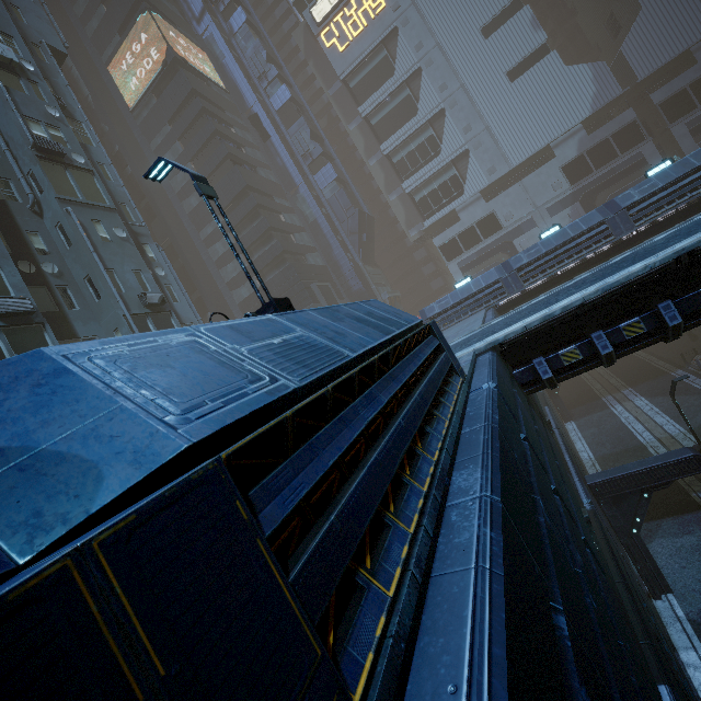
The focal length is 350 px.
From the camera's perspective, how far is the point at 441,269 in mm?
64938

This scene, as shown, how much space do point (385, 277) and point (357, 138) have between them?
20670 mm

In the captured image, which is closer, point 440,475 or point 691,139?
point 440,475

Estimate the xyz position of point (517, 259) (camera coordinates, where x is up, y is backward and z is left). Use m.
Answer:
(5.61, -21.52, -10.25)

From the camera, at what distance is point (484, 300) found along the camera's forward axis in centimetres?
2223

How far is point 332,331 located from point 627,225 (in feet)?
74.1

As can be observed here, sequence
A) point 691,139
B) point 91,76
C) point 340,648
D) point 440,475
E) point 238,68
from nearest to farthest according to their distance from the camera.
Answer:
1. point 340,648
2. point 440,475
3. point 691,139
4. point 91,76
5. point 238,68

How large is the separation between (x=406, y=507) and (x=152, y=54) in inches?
2152

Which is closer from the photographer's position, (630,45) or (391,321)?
(391,321)

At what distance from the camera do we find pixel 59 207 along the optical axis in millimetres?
16922

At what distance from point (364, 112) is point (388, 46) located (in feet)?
26.3

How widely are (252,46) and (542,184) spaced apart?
136 feet

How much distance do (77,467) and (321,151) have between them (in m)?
51.6

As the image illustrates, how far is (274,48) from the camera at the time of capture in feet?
163

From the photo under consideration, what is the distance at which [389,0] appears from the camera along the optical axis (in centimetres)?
4400

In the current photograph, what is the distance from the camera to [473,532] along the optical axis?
2.36m

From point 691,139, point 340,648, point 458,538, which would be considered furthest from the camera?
point 691,139

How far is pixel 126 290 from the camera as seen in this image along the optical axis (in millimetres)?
17750

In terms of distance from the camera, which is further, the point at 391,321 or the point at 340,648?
the point at 391,321

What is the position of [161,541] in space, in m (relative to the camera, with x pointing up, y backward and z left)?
(-0.58, -1.07, 0.57)

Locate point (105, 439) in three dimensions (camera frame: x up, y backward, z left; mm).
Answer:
(-345, -1355, 947)

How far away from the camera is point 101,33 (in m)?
40.5

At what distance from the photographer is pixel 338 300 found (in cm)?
4109
